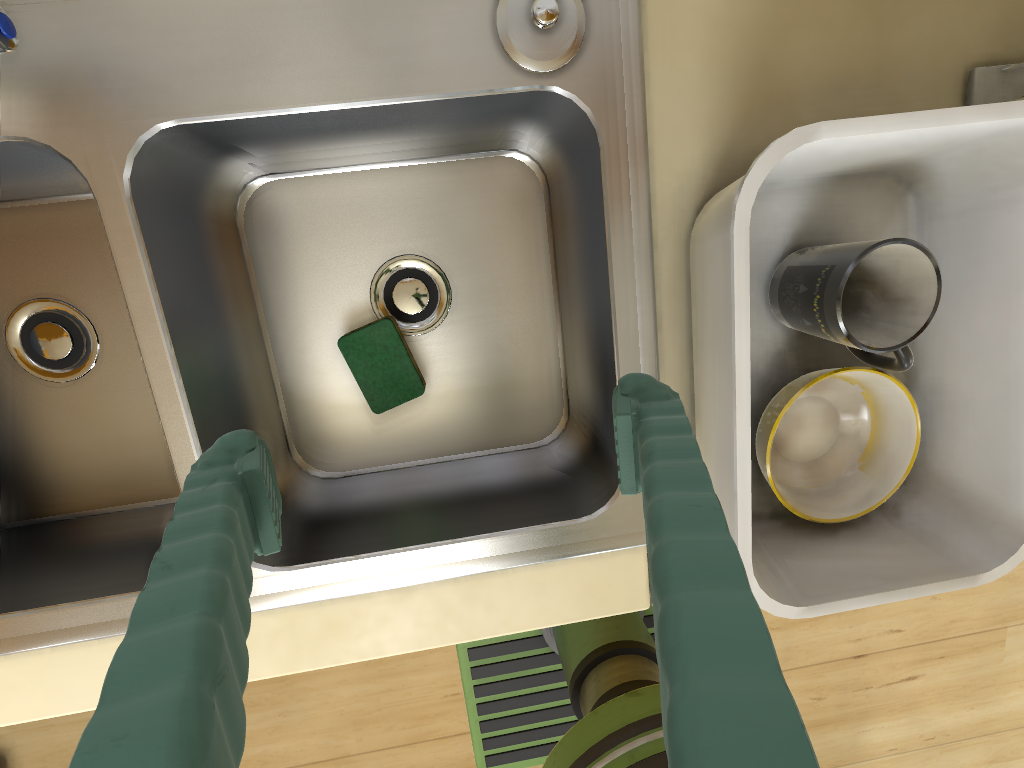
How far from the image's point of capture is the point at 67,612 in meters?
0.469

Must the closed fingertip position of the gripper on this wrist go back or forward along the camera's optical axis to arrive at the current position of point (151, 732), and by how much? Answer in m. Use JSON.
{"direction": "back", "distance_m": 0.150}

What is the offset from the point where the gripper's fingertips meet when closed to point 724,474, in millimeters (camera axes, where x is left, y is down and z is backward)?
(-197, 46, -198)

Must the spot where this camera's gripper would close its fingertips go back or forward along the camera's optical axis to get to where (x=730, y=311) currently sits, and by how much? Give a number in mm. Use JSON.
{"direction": "forward", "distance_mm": 148}

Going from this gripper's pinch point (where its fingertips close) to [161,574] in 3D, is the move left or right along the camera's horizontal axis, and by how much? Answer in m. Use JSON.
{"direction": "left", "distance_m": 0.056}

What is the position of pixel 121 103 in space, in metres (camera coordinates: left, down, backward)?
(0.280, -0.201, -0.386)

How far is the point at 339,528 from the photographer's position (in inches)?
21.19

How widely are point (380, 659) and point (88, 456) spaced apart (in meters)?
1.212

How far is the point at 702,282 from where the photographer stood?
0.431 m

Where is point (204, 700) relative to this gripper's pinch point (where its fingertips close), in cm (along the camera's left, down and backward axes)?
(2.4, 2.6, 14.2)

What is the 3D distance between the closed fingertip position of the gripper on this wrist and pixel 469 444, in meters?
0.430

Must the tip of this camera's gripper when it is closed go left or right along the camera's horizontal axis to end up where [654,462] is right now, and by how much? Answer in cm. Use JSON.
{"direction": "right", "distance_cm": 6.8}

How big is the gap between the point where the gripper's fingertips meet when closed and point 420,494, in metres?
0.375

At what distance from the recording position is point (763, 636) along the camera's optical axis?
0.085 m

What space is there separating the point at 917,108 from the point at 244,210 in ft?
2.094

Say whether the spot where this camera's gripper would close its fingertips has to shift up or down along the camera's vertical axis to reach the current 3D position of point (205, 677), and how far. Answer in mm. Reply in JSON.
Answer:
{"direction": "down", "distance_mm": 26}

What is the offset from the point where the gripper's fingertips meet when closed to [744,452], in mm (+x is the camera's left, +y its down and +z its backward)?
(-190, 22, -146)

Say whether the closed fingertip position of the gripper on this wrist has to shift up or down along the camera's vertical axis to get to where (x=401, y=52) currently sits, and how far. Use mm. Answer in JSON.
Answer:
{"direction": "up", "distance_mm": 272}

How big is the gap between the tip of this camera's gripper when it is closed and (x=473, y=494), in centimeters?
35.6

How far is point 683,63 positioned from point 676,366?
9.66 inches
